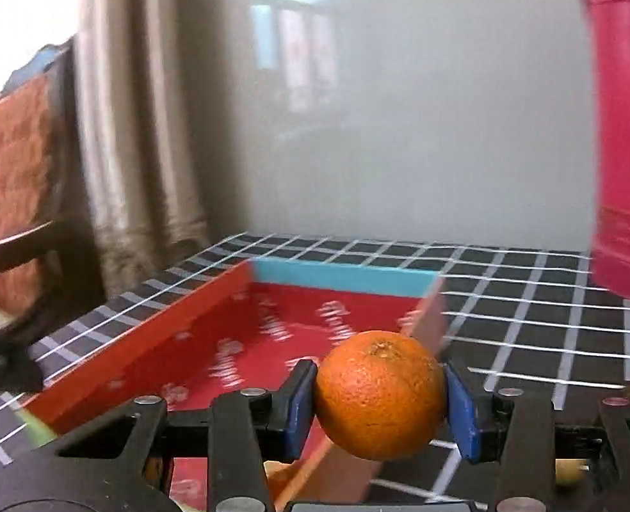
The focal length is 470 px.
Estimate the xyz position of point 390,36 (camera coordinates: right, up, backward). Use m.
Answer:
(0.086, 0.271, -0.541)

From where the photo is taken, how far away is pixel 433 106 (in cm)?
54.0

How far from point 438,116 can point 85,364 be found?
0.46m

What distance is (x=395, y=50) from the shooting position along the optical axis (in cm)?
54.5

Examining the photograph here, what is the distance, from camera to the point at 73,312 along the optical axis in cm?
78.3

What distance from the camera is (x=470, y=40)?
0.49 meters

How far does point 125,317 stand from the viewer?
47.1cm

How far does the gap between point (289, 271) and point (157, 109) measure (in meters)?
0.42

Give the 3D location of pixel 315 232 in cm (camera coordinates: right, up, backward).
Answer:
(0.1, 3.4, -68.8)

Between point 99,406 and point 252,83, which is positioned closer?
point 99,406

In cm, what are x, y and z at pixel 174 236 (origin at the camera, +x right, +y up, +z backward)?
(-21.8, 3.0, -72.0)

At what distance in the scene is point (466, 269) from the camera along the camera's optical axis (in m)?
0.48

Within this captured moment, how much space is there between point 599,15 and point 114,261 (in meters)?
0.71

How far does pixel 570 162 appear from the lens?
1.536 ft

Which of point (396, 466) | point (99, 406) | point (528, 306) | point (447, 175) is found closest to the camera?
point (396, 466)

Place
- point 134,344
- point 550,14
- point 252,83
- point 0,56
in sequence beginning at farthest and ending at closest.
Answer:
point 0,56, point 252,83, point 550,14, point 134,344

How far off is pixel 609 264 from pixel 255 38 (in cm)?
55.6

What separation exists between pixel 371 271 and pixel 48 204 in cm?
69.1

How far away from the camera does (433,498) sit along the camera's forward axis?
8.20 inches

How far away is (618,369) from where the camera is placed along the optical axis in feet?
0.89

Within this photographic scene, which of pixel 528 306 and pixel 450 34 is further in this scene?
pixel 450 34

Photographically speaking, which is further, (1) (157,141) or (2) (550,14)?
(1) (157,141)

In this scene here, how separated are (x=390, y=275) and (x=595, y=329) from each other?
16.8 cm
